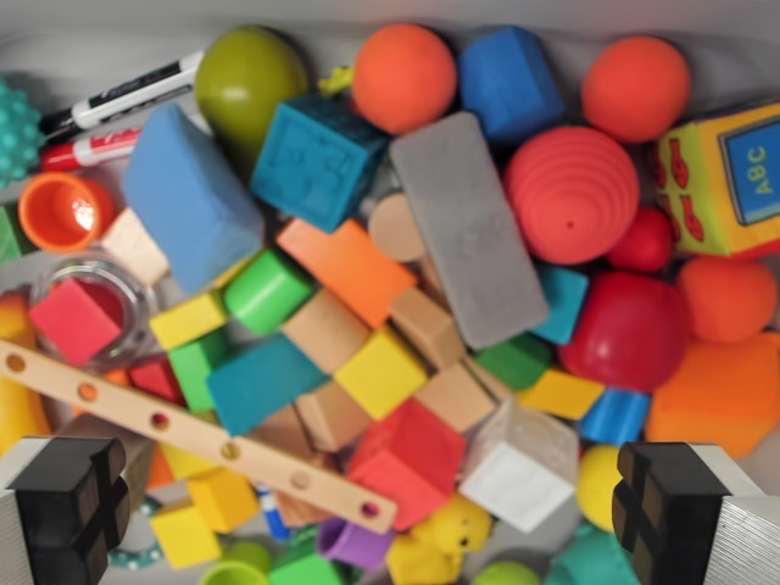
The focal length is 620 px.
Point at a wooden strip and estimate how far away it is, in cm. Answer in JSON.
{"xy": [155, 419], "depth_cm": 41.5}
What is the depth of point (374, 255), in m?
0.41
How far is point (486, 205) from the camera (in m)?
0.35
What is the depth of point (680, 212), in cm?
37.7
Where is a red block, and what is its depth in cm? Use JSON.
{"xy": [407, 457], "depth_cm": 39.7}
